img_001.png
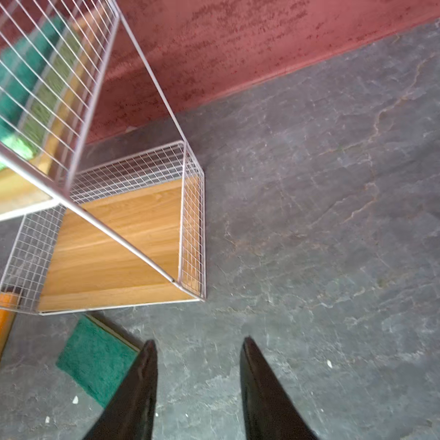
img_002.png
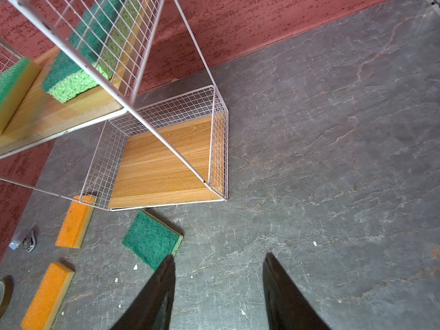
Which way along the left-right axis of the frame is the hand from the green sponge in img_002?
right
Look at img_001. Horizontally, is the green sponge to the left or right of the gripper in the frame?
left
